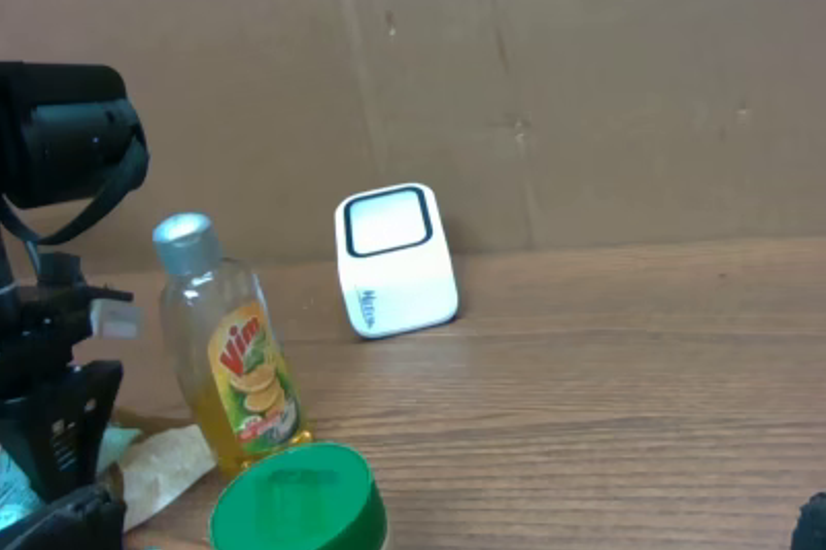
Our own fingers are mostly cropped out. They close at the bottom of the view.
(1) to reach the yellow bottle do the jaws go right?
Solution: No.
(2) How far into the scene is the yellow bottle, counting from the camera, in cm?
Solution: 37.2 cm.
